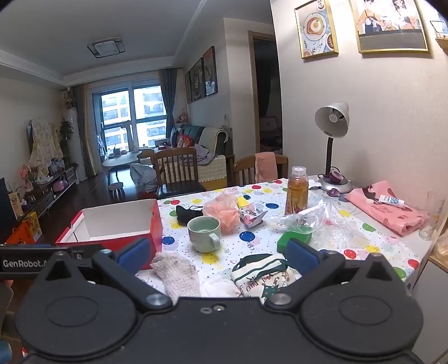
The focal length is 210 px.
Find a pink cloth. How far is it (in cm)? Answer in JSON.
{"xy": [265, 161], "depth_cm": 141.2}
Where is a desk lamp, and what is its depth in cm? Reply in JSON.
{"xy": [332, 119], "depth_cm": 67.3}
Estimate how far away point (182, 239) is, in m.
0.598
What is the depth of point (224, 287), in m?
0.400
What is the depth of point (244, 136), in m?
2.398
